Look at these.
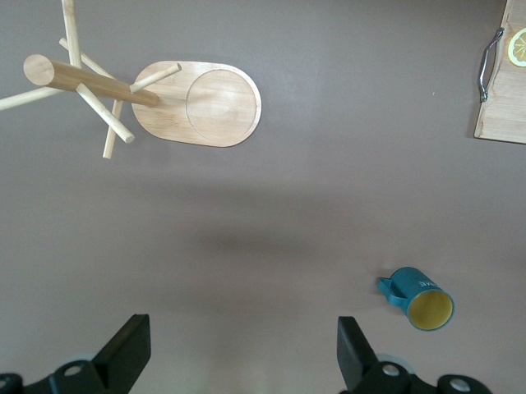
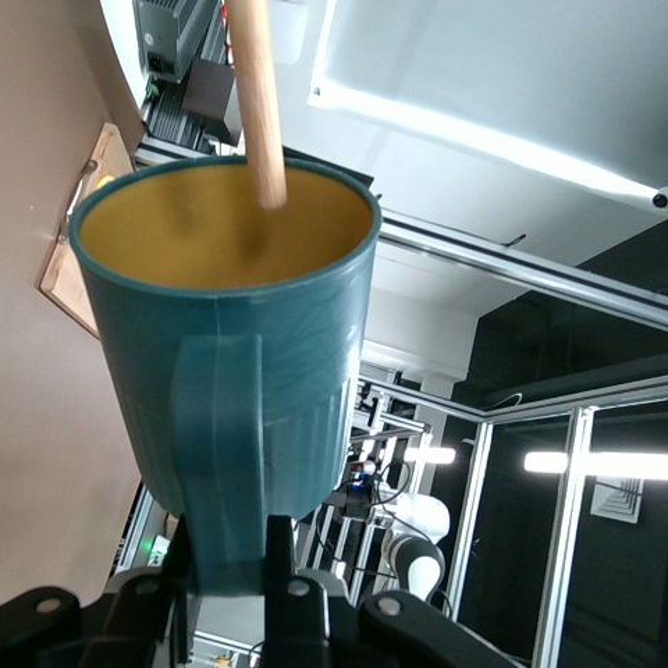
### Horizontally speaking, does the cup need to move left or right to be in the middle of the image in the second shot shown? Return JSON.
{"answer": "right"}

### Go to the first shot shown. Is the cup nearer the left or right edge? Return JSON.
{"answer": "right"}

